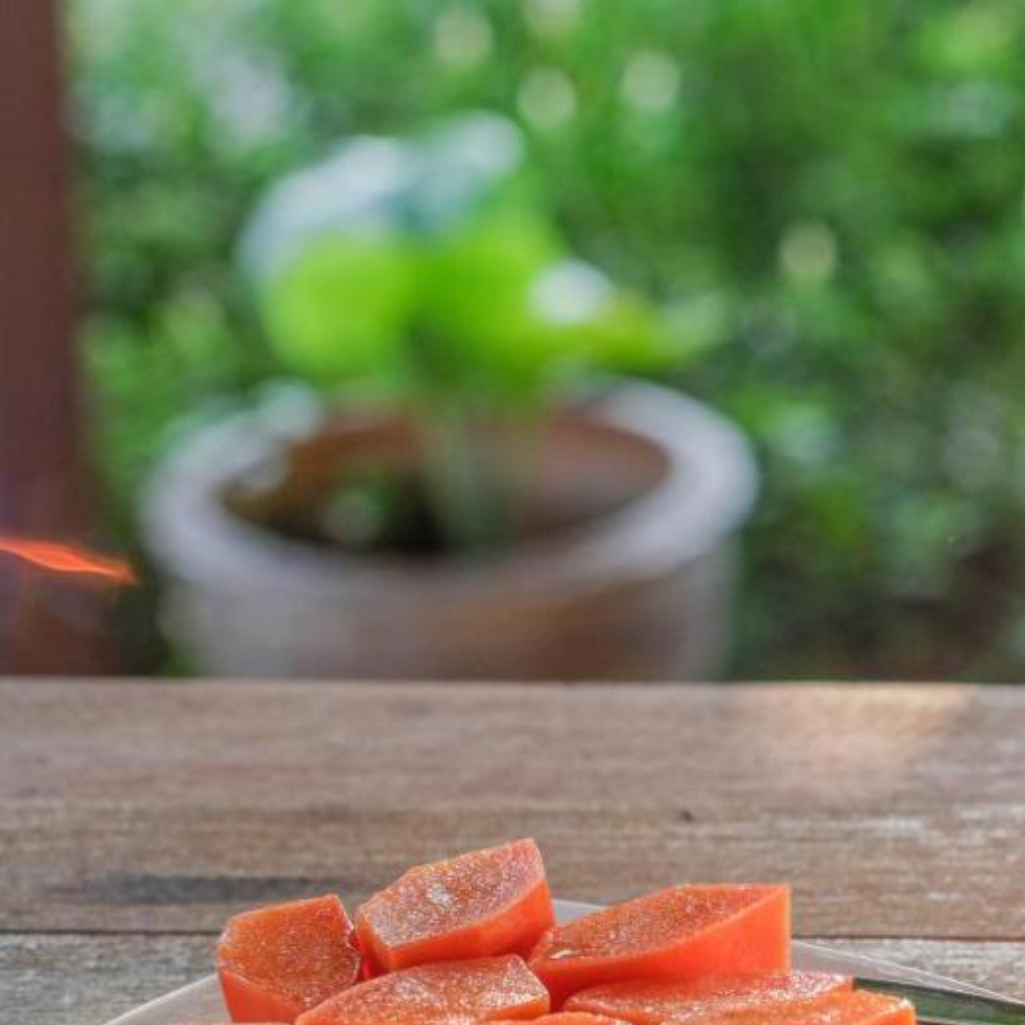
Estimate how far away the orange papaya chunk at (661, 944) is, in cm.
84.4
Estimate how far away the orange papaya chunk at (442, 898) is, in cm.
85.0
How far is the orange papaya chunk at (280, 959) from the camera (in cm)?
84.8
